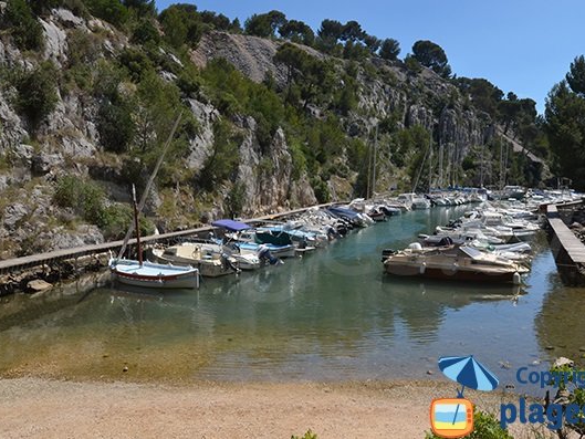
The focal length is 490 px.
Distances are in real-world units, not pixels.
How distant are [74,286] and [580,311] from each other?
29.6 m

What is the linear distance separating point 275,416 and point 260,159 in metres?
57.3

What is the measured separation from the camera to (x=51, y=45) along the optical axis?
48.5 meters

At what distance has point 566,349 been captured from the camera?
64.2 ft

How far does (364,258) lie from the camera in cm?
4374

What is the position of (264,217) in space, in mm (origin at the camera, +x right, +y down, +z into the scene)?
(-3383, -268, 60722)

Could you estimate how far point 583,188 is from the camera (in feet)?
231

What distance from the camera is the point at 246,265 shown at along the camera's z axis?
1490 inches

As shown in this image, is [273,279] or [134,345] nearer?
[134,345]

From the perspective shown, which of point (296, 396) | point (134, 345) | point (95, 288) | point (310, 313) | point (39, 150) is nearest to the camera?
point (296, 396)

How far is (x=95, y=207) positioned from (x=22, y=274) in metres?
10.2

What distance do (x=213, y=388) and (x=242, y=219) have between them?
42.3 meters

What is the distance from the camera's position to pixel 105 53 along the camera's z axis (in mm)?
57655

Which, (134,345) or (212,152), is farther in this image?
(212,152)

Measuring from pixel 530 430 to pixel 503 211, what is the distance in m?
57.3

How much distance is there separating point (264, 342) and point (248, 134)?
4963 cm

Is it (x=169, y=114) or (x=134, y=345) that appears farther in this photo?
(x=169, y=114)

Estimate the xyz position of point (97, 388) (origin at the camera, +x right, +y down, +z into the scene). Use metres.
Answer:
(-6.33, 5.51, 16.22)

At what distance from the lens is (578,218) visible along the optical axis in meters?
68.5

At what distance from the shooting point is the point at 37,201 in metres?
36.0

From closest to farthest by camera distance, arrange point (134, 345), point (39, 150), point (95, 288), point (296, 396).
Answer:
point (296, 396) < point (134, 345) < point (95, 288) < point (39, 150)

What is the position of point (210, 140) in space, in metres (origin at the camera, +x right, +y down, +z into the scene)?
(-10.08, -9.68, 61.18)

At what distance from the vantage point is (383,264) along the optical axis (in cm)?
3888
